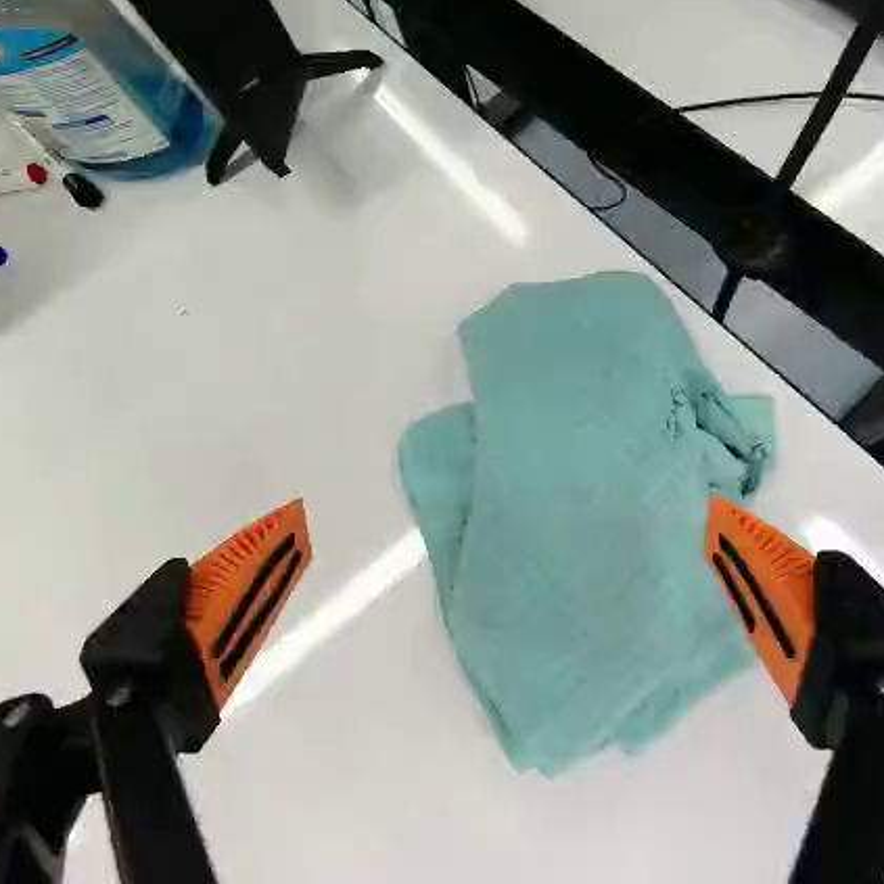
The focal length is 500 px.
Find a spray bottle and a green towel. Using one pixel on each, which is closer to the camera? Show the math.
Spray bottle: at (78, 80), depth ≈ 29.4 cm
Green towel: at (582, 529), depth ≈ 22.3 cm
Compare the depths: 22.3 < 29.4
Answer: green towel
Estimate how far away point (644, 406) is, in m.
0.227
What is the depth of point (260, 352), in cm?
32.1
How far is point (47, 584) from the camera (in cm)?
29.7
